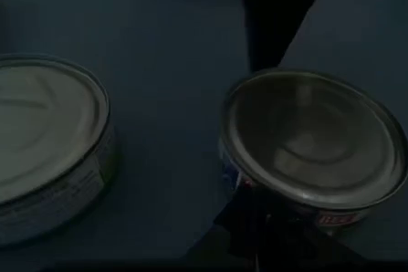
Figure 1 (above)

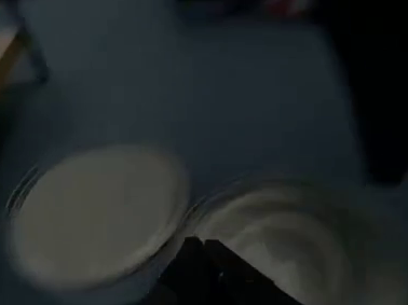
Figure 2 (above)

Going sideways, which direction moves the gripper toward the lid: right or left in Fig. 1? right
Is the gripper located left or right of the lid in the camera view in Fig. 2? right
